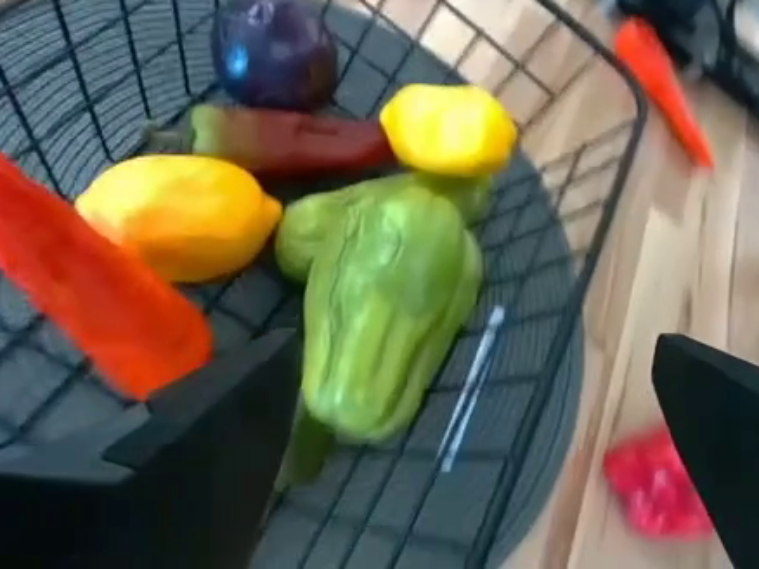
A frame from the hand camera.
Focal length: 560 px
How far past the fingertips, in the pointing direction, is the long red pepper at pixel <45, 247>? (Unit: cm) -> 7 cm
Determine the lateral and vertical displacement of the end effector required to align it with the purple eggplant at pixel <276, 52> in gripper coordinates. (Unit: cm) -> left 9 cm; up 6 cm
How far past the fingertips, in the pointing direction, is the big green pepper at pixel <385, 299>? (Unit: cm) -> 10 cm
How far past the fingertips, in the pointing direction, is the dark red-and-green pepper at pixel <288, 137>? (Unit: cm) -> 19 cm
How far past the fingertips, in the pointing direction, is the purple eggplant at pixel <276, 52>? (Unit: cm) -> 20 cm
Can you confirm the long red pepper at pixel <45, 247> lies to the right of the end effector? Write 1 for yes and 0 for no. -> 0
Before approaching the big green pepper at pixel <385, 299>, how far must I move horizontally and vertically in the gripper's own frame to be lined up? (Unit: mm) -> left 30 mm; down 29 mm
